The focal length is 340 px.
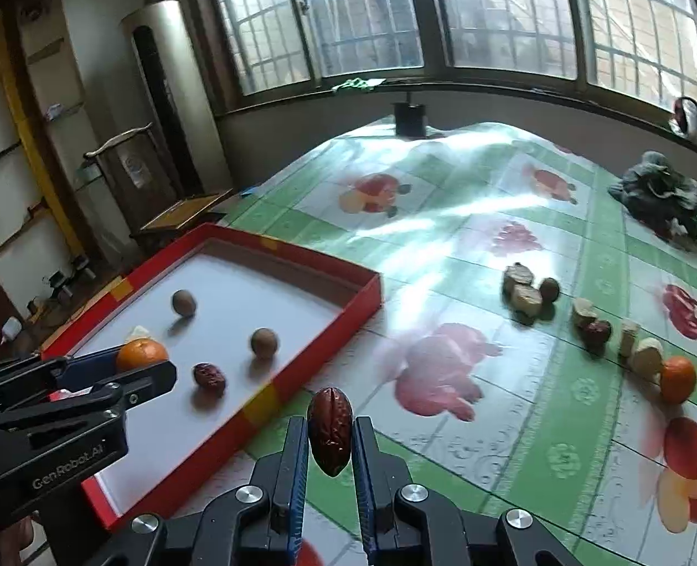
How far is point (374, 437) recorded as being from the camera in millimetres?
99

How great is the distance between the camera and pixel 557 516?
0.123 m

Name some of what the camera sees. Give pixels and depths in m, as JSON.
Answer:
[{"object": "red date", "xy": [210, 378], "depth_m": 0.216}, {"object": "green flowered tablecloth", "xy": [569, 436], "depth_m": 0.160}]

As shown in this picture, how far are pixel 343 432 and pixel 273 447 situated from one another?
0.102 meters

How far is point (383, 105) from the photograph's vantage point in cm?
138.0

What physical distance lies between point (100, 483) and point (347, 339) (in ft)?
0.707

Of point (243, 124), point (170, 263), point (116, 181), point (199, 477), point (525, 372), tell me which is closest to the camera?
point (199, 477)

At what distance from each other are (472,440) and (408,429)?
3.9cm

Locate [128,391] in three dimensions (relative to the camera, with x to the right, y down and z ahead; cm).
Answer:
(-10.4, 4.8, 13.1)

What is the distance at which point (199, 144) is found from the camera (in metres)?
1.729

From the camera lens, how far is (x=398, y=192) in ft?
1.427

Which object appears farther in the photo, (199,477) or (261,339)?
(261,339)

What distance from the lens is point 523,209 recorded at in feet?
1.316

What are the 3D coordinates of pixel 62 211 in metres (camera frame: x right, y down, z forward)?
(-1.571, -0.493, 1.400)

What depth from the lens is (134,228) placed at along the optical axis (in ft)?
4.997

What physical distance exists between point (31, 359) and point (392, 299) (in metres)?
0.271

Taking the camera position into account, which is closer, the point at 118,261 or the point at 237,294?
the point at 237,294

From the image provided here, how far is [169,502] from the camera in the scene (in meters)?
0.146
